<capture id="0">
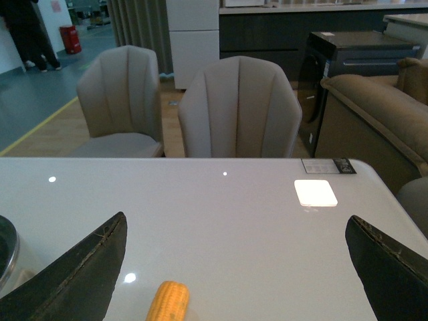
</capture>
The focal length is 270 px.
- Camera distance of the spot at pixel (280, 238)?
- about 55.0 cm
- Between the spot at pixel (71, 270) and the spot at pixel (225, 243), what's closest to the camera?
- the spot at pixel (71, 270)
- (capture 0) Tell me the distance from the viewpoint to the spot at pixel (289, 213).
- about 61.5 cm
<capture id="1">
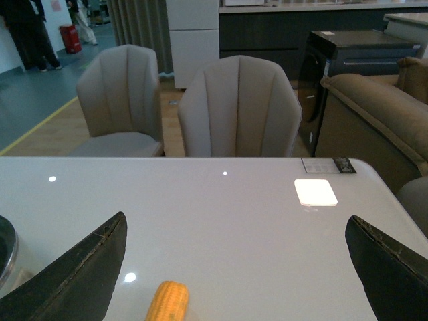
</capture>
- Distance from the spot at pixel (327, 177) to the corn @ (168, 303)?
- about 55.0 cm
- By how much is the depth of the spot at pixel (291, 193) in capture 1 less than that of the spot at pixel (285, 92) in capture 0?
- 28.5 cm
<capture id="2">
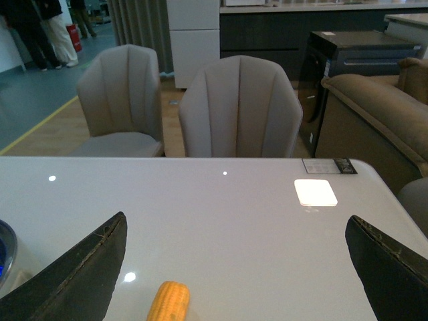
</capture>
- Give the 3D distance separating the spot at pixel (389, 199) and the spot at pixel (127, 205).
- about 64.4 cm
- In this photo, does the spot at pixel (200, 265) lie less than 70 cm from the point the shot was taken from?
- yes
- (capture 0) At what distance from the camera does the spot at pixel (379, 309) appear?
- about 8.1 cm
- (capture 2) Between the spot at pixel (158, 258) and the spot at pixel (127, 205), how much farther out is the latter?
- about 14.1 cm
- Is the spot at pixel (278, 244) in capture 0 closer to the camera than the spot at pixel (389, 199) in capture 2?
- yes
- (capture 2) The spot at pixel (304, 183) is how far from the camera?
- about 70.8 cm
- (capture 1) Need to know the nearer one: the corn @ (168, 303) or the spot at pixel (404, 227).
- the corn @ (168, 303)
